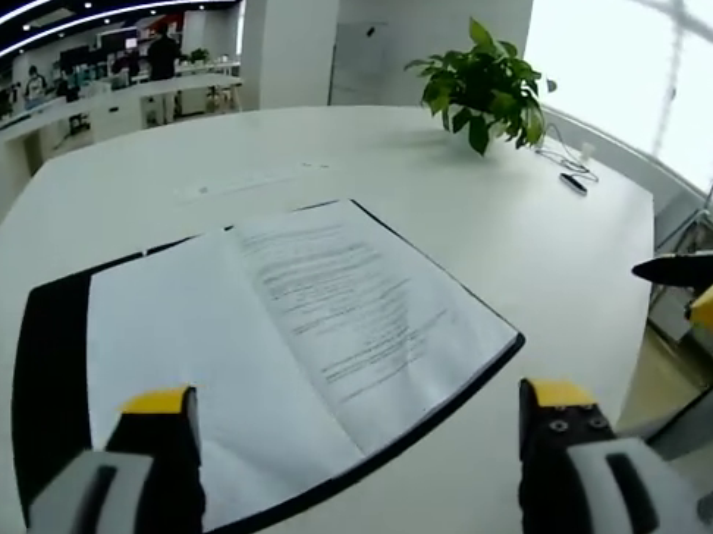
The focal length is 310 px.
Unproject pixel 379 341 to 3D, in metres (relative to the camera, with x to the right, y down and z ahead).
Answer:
(0.019, 0.061, 0.249)

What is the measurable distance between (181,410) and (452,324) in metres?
0.236

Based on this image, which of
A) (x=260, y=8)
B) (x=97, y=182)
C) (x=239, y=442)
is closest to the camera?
(x=239, y=442)

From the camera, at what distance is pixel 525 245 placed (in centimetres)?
42.0

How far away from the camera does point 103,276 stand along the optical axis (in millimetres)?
268

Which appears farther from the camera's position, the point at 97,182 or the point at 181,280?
the point at 97,182

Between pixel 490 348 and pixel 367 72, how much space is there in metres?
3.349

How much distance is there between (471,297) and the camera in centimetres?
30.1

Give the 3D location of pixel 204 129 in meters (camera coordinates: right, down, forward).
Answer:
(-0.429, -0.378, 0.730)

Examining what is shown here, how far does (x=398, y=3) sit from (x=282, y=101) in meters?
1.635

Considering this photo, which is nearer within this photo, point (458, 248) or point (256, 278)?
point (256, 278)

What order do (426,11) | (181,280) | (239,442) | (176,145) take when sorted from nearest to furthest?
(239,442) → (181,280) → (176,145) → (426,11)

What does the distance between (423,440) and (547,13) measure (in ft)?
8.910

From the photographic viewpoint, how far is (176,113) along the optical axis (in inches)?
141.78

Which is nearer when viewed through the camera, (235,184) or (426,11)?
(235,184)

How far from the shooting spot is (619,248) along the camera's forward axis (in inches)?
18.44

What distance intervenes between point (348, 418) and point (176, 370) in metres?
0.138

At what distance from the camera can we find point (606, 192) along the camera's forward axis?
0.784 m

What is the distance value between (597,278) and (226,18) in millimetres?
7226

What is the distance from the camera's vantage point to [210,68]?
364.3cm

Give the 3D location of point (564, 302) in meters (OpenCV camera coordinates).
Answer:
(0.261, 0.050, 0.325)

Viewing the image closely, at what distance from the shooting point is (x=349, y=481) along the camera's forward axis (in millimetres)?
167

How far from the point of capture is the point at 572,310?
31.6cm
